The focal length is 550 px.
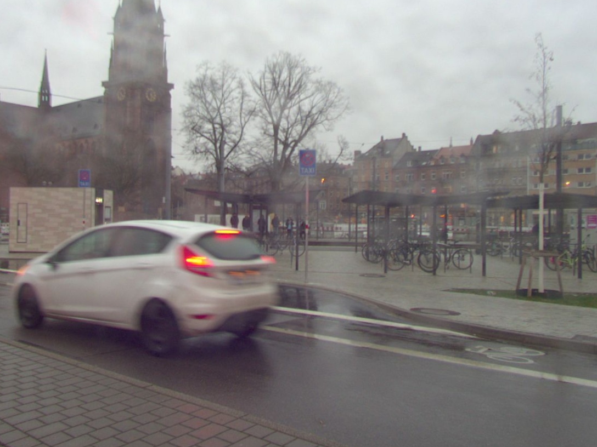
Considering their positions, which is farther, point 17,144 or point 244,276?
point 17,144

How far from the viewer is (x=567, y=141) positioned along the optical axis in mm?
12890

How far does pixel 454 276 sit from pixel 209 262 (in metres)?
13.6

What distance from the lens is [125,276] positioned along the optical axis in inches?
234

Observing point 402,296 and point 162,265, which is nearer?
point 162,265

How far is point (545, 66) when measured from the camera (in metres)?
13.2

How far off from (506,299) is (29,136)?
247 ft

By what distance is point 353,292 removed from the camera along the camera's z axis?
1189cm

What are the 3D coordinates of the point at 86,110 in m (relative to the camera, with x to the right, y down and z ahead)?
(-7.53, -3.91, 18.66)

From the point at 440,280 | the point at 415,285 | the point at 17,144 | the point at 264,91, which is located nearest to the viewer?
the point at 415,285

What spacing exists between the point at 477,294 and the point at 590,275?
7.48m

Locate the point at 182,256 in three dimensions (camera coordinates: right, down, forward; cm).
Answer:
(-122, 34, 566)

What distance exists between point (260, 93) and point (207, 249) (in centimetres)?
6028

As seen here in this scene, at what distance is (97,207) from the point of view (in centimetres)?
2371

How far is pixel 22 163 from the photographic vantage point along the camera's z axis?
235 ft

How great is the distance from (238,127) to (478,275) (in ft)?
176

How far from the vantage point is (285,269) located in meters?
6.04

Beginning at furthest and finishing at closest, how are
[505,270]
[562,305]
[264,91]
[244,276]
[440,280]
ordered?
[264,91], [505,270], [440,280], [562,305], [244,276]

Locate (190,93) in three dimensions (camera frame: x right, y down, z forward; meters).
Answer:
(-12.87, -15.10, 63.71)

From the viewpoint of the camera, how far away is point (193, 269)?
550 centimetres

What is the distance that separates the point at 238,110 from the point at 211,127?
4.54 m

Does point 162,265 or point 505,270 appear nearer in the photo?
point 162,265

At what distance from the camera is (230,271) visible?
5.49 meters
